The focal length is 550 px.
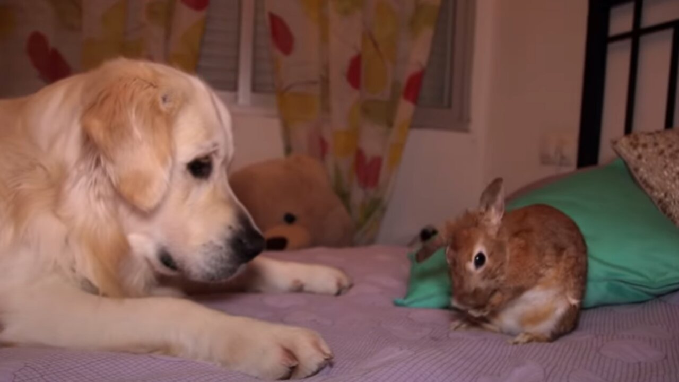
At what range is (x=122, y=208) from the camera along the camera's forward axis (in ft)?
3.55

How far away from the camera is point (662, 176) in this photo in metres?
1.42

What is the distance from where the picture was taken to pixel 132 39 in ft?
7.34

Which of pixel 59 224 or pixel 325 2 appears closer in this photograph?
pixel 59 224

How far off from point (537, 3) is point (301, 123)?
122 centimetres

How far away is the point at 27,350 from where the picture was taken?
858 mm

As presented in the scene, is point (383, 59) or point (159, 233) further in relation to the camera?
point (383, 59)

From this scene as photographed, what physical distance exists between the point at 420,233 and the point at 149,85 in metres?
1.89

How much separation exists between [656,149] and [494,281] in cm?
80

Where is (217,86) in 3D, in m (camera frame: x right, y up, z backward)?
(-0.58, 0.49, -2.61)

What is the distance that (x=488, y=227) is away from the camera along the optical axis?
3.29 feet

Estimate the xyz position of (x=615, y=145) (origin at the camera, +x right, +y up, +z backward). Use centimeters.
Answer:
(79, 13, -158)

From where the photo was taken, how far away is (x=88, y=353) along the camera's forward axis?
2.70 ft

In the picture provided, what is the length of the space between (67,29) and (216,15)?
66cm

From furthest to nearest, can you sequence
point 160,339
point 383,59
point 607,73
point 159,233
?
point 383,59 → point 607,73 → point 159,233 → point 160,339

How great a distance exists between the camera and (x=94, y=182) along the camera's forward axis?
1057 mm

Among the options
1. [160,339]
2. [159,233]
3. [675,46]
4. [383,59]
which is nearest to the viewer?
[160,339]

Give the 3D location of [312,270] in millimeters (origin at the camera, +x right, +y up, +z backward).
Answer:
(-70, -209, -1442)

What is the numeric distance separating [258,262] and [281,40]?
134cm

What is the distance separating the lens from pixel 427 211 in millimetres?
2928

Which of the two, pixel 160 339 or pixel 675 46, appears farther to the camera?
pixel 675 46

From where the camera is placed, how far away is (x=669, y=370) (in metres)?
0.89

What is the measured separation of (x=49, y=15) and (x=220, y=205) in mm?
1523
